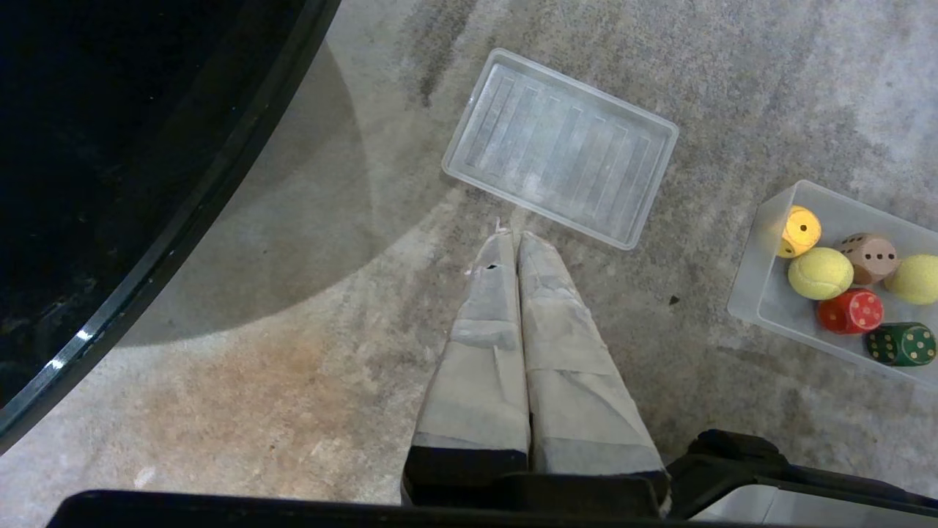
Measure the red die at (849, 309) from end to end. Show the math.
Real size ~ 5.4 cm
Edges: (849, 290), (851, 333)
Apparent size = sqrt((851 - 849)**2 + (333 - 290)**2) = 43 px
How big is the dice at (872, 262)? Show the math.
Real size ~ 6.2 cm
Edges: (856, 234), (882, 278)
Apparent size = sqrt((882 - 856)**2 + (278 - 234)**2) = 51 px
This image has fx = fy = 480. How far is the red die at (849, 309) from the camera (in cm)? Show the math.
Distance from the camera = focal length * real size / apparent size = 480 * 5.4 / 43 = 60.3 cm
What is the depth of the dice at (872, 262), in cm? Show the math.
Distance from the camera = focal length * real size / apparent size = 480 * 6.2 / 51 = 58.4 cm
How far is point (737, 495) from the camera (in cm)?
35.6
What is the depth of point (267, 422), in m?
0.576
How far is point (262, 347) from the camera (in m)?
0.585
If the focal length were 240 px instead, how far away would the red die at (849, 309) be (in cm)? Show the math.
Distance from the camera = focal length * real size / apparent size = 240 * 5.4 / 43 = 30.1 cm
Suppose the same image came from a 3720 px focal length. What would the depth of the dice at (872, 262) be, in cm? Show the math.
Distance from the camera = focal length * real size / apparent size = 3720 * 6.2 / 51 = 452.2 cm
